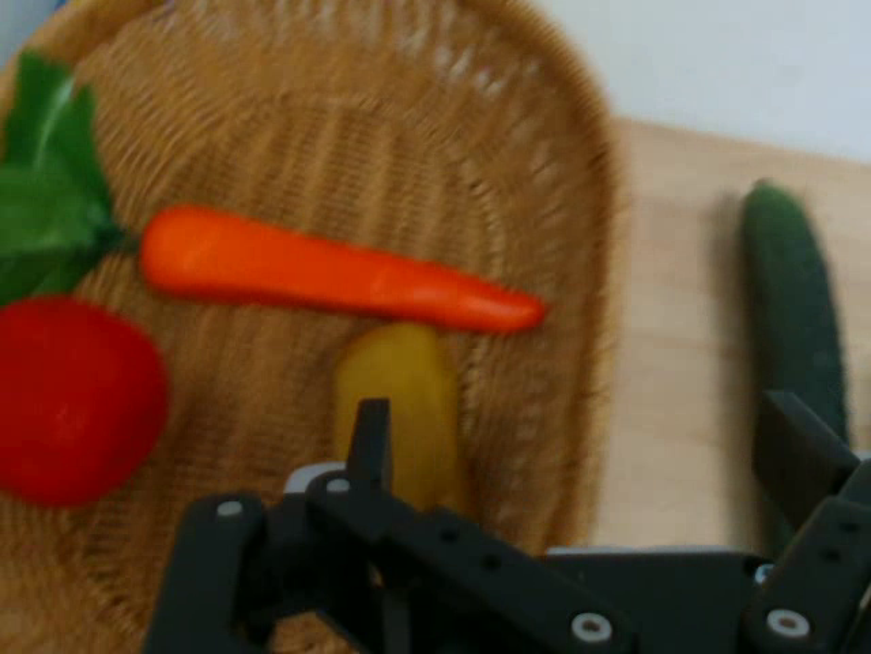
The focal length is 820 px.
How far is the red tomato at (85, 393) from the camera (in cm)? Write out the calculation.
Actual span ≈ 7.7 cm
Edge pixels: (85, 303), (85, 504)
Span in the image = 504 - 303 = 201 px
Distance = focal length * actual span / span in the image = 820 * 7.7 / 201 = 31.4 cm
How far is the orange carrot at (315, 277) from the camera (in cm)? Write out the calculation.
Actual span ≈ 17.3 cm
Edge pixels: (142, 243), (540, 323)
Span in the image = sqrt((540 - 142)^2 + (323 - 243)^2) = 406 px
Distance = focal length * actual span / span in the image = 820 * 17.3 / 406 = 34.9 cm
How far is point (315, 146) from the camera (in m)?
0.411
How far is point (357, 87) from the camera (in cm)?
42.0
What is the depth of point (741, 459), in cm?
36.4
